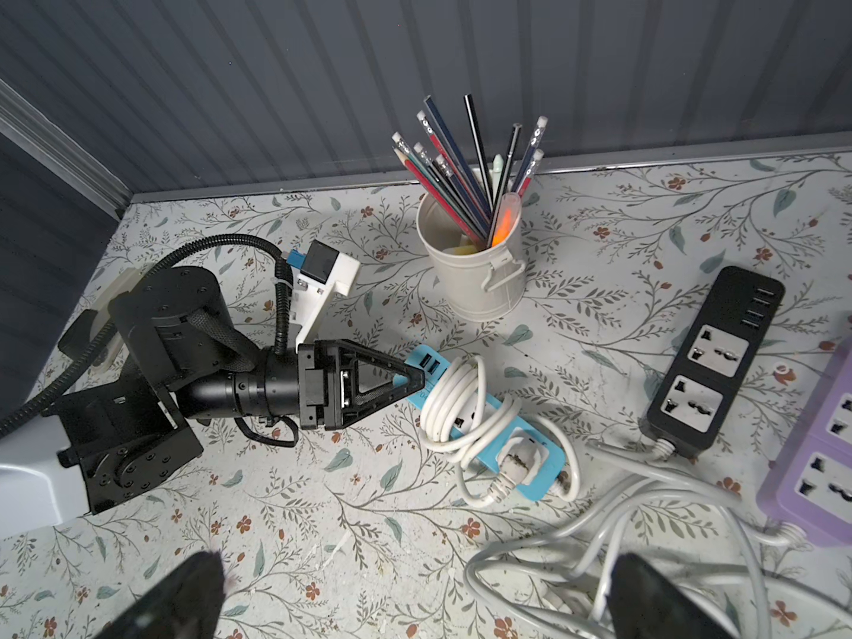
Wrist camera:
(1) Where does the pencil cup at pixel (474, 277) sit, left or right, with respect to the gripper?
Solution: Right
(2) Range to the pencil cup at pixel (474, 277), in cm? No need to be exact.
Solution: About 36 cm
